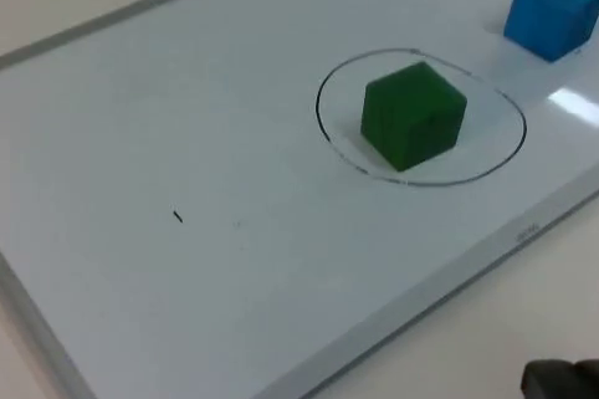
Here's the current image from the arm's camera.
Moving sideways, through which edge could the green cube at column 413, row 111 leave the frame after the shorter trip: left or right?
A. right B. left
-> A. right
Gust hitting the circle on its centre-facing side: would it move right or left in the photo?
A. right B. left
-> A. right
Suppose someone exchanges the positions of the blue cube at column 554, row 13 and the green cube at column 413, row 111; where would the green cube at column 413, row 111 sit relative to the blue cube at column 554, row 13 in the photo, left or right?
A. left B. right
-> B. right
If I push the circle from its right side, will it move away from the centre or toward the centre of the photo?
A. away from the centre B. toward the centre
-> B. toward the centre
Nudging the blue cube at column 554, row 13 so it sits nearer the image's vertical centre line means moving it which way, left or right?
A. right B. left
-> B. left
